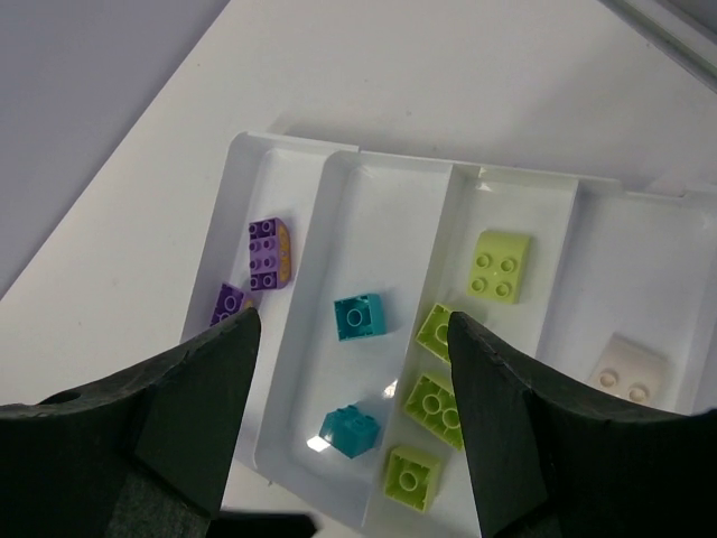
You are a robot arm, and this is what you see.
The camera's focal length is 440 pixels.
In the left-right direction, the white tray @ (387, 224) is displaced from the claw by 2.0 cm to the right.
Moving straight along its axis, the tool tip reaches the level of the lime green curved brick @ (499, 262) after 10.4 cm.
Ignoring sideways offset, the white tray @ (387, 224) is ahead of the fingertips along the gripper's axis by 16.8 cm.
